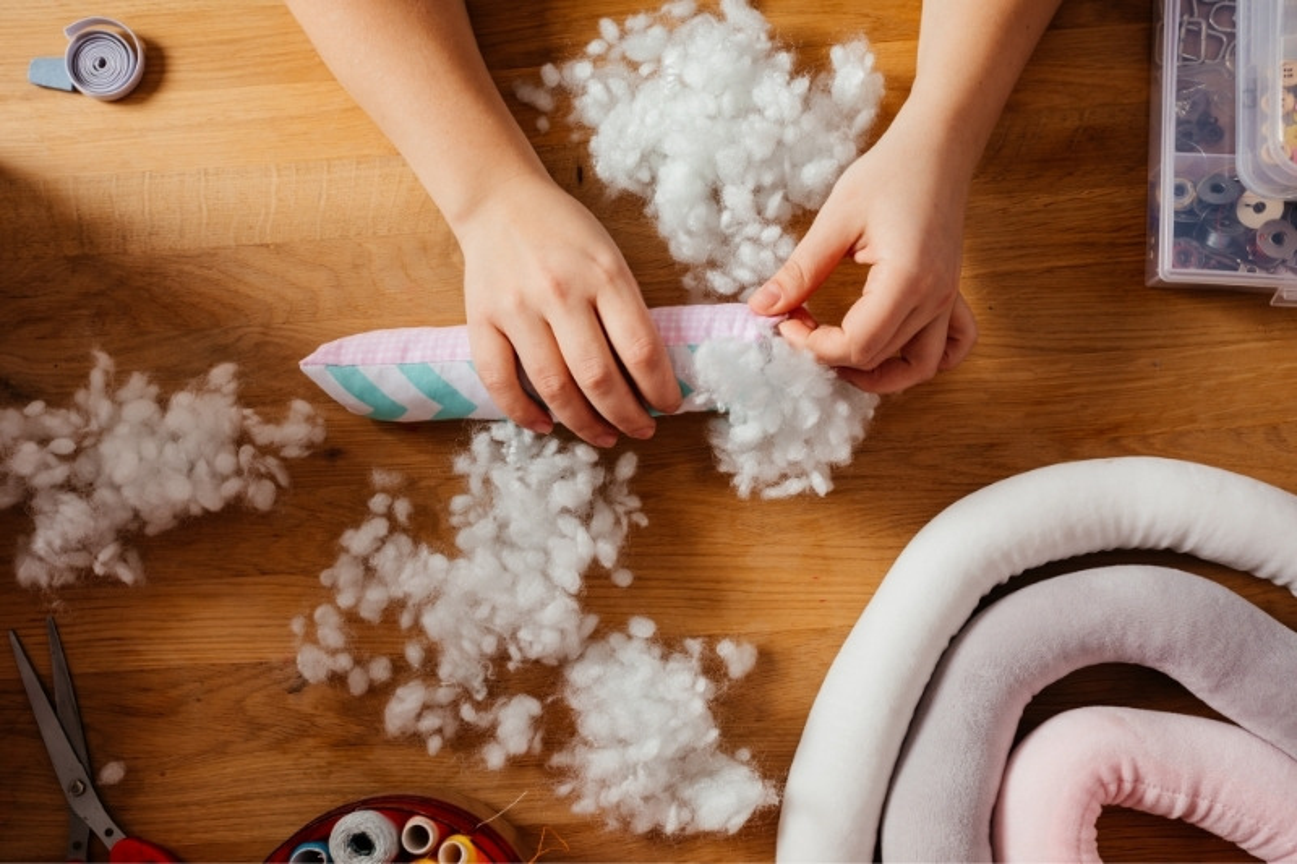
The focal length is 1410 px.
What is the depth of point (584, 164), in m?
0.77
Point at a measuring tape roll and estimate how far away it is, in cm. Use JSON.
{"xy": [94, 60], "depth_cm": 77.5}
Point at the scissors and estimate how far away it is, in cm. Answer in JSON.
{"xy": [75, 761], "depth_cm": 74.6}
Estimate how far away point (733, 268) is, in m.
0.76
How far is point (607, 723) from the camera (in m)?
0.74
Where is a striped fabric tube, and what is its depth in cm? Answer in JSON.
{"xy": [453, 375], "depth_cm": 72.0}
